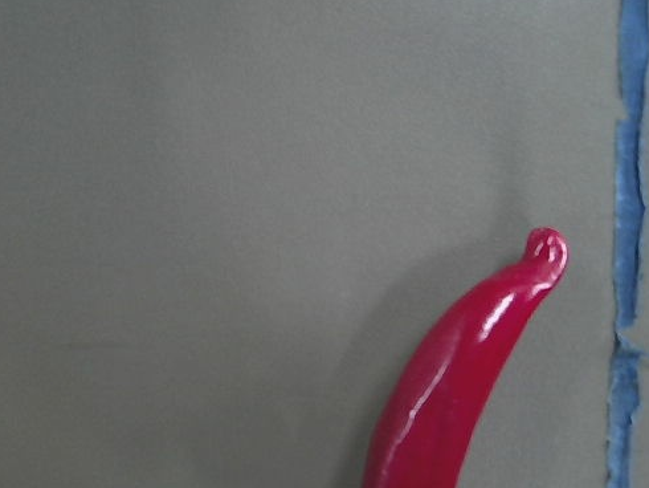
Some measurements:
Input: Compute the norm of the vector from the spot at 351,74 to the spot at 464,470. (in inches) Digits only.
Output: 4.4
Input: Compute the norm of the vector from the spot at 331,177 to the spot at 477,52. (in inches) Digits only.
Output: 2.1
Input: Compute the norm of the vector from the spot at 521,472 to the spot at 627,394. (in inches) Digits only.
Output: 1.4
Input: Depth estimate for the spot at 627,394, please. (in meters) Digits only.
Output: 0.164
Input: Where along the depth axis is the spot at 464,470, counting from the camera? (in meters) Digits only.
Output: 0.162
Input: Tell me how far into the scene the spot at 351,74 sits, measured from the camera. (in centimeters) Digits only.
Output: 17.0
